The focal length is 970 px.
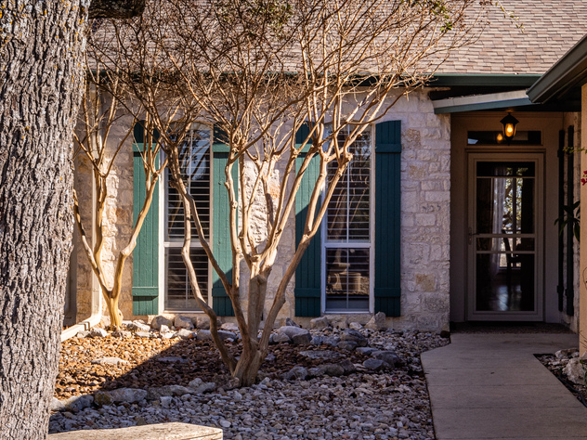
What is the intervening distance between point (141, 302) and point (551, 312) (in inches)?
200

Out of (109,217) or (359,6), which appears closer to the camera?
(359,6)

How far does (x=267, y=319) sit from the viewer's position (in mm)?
8228

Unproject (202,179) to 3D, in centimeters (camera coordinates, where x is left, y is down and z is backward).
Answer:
(107, -48, -1156)

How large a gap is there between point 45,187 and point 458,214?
958cm

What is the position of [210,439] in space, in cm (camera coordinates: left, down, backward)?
(37, 98, -439)

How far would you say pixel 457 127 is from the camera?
39.2 ft

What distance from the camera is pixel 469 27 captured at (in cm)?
1065

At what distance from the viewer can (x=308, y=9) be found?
7.68 meters

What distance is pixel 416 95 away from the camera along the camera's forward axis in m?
11.0

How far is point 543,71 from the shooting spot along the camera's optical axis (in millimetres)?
10822

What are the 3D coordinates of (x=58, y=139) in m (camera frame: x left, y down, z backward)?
(0.72, -0.25, -3.02)

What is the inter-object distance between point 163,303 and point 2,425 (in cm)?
856

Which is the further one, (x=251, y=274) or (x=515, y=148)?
(x=515, y=148)

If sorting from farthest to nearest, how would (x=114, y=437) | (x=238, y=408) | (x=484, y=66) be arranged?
(x=484, y=66) → (x=238, y=408) → (x=114, y=437)

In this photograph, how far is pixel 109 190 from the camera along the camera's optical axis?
11.2 m

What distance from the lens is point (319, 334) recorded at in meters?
10.6

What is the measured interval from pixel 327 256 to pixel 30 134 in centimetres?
847

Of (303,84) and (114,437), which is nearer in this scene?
(114,437)

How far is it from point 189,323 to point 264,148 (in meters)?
3.15

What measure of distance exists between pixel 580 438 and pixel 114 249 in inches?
257

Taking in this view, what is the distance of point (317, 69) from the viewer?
26.4 feet

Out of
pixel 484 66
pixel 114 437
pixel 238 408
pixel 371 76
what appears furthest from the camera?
pixel 484 66
